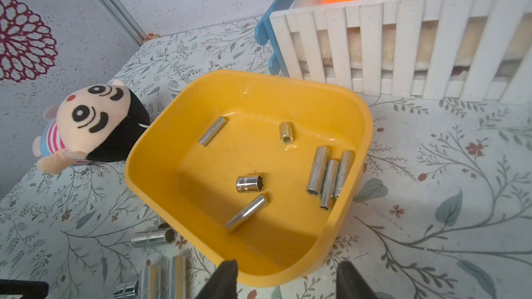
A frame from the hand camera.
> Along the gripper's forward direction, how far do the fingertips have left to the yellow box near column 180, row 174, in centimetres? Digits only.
18.7
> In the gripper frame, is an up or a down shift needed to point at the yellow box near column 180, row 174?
down
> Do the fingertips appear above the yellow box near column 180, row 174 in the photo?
no
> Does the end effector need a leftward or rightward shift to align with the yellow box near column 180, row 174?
left
